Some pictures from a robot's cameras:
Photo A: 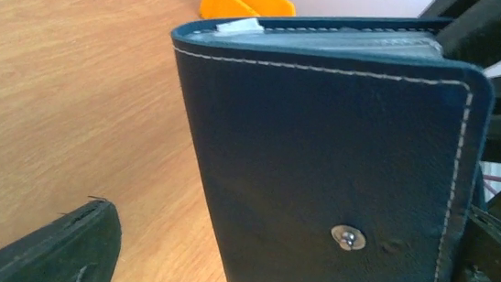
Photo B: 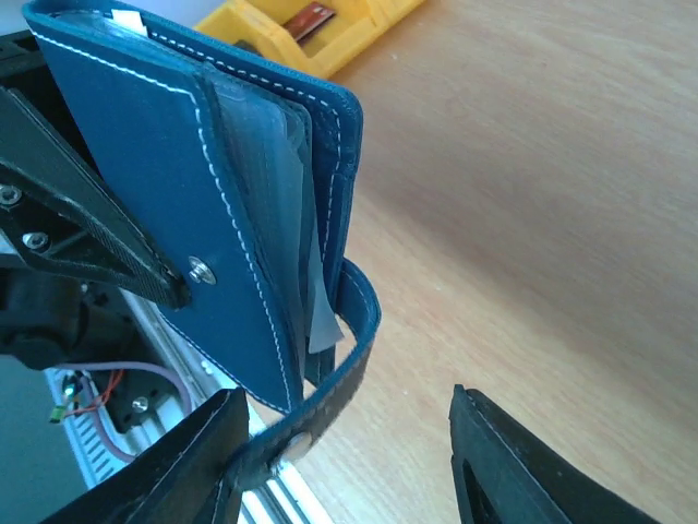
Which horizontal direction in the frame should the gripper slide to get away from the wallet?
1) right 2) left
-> 1
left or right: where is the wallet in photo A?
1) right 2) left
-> 1
